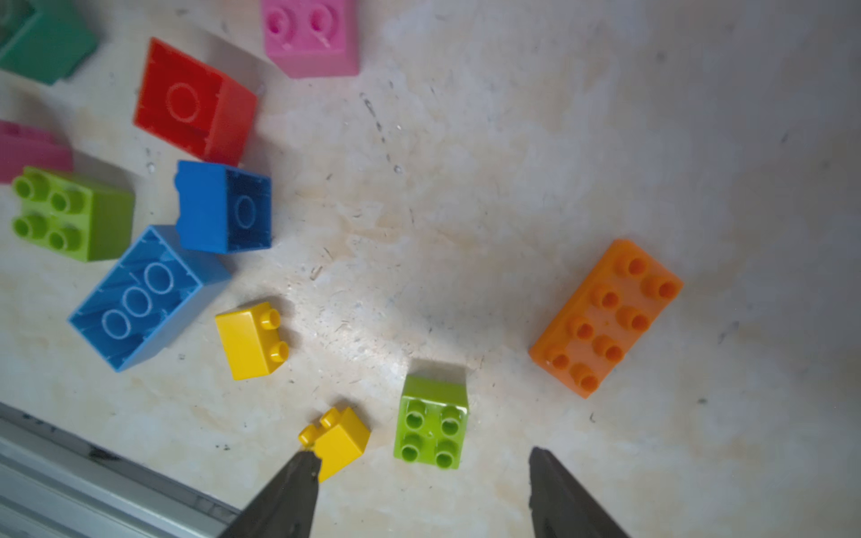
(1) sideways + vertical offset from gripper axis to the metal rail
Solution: 22.0 centimeters to the left, 9.9 centimeters down
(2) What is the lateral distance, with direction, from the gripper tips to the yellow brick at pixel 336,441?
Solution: 4.4 centimeters to the left
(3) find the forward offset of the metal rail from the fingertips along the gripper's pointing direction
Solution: Approximately 4.9 centimeters
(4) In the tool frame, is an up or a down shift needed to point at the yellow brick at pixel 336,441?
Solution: Down
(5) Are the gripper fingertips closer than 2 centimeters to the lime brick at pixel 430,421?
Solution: No
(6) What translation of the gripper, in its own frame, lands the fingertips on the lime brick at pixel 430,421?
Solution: 0.2 centimeters to the right, 2.5 centimeters down, 3.4 centimeters forward
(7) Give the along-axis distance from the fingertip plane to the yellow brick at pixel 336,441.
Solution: Approximately 3.8 centimeters
